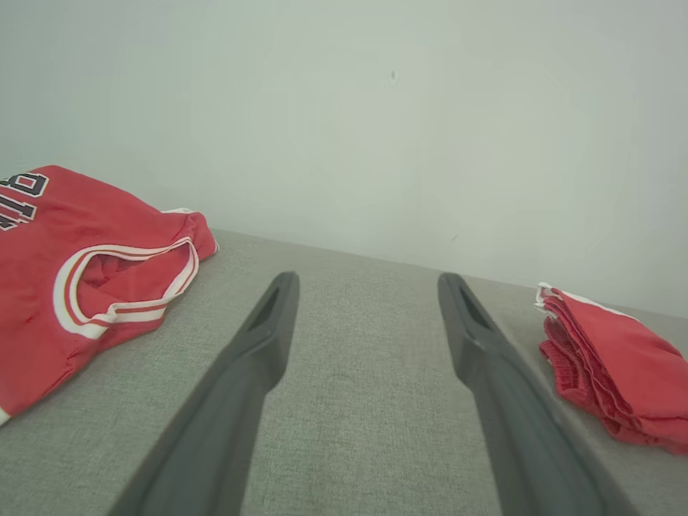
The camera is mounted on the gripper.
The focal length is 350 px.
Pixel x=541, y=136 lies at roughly 58.9 centimeters from the camera.
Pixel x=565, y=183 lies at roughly 62.1 centimeters from the camera.
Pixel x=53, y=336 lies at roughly 23.6 centimeters from the camera.
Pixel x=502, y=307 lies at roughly 41.3 centimeters from the camera.
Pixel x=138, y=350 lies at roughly 25.3 centimeters from the camera.
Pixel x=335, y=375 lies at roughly 26.3 centimeters from the camera.
